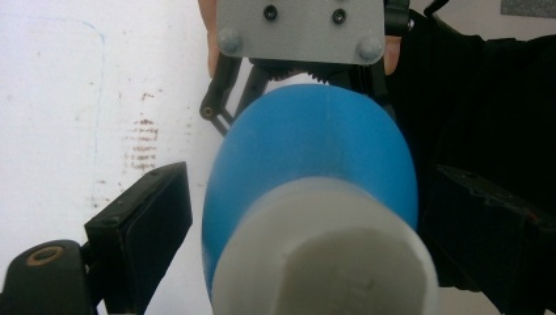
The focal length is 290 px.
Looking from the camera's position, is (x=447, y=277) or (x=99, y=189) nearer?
(x=99, y=189)

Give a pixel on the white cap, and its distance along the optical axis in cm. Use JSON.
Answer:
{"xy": [328, 256], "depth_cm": 4.9}

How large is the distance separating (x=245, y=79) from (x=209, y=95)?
21.4 cm

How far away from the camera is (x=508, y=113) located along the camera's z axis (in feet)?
1.193

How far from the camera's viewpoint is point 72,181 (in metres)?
0.360

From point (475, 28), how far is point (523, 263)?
47.09 inches

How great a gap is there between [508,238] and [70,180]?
43.3 centimetres

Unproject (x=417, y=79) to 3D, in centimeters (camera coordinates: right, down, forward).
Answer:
(21.5, -12.1, 43.8)

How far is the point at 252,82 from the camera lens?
0.497 feet

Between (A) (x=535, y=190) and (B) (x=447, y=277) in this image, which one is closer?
(A) (x=535, y=190)

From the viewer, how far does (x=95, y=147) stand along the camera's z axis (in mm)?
359

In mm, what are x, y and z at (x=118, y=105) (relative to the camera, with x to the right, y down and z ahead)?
(-202, -66, 358)

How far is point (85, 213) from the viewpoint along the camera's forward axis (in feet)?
1.184

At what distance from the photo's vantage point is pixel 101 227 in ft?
0.240

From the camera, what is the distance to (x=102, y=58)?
1.169 feet

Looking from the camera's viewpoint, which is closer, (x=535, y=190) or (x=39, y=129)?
(x=535, y=190)

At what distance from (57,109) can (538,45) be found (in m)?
0.637

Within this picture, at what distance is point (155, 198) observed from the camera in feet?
0.297
